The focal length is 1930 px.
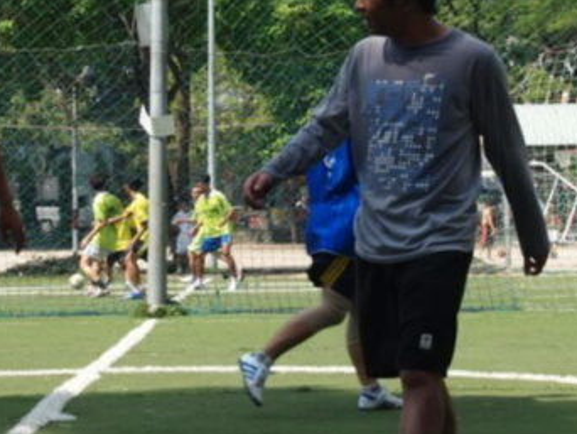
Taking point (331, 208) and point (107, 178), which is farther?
point (107, 178)

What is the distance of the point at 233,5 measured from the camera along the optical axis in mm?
38661

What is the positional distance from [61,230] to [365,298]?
73.6 feet

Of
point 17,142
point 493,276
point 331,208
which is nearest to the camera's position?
point 331,208

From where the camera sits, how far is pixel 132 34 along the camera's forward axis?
31.4 meters

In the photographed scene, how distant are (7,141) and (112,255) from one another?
2480 millimetres

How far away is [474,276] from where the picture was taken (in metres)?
31.2

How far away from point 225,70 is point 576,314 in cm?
973

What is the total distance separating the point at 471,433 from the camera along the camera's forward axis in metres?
8.61

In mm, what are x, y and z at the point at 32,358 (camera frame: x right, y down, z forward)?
(-1805, 1000, 13675)

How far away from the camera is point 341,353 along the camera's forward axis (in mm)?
14105

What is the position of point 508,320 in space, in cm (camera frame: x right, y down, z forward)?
(208, 97, 1829)

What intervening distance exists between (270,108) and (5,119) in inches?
144

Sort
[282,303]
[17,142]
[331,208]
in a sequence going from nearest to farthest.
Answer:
[331,208] < [282,303] < [17,142]

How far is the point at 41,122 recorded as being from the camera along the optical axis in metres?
26.4

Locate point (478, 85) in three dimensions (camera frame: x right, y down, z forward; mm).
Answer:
(586, -406, 5953)

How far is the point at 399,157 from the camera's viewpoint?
594 cm

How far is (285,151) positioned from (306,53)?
34.4 metres

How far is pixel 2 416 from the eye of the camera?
9.49 m

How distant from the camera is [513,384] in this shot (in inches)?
441

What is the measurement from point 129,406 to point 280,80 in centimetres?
1670

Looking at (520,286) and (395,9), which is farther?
(520,286)

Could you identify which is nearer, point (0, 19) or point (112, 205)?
point (112, 205)
